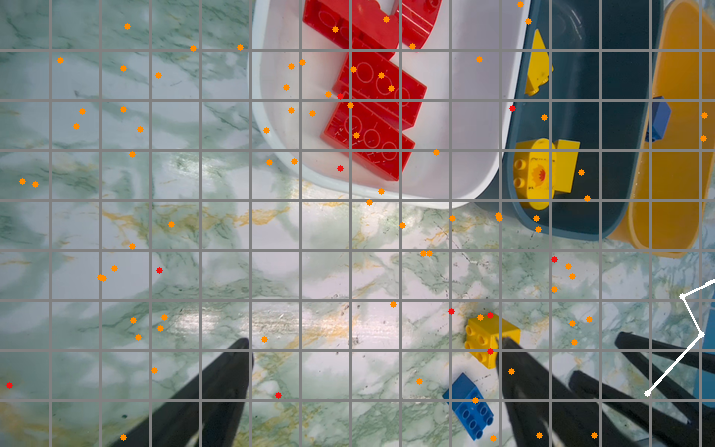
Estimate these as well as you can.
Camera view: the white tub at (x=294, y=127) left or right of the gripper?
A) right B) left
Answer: B) left
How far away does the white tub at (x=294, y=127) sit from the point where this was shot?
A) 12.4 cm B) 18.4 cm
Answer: B) 18.4 cm
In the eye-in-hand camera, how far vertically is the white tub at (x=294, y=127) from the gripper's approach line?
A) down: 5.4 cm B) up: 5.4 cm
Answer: B) up: 5.4 cm
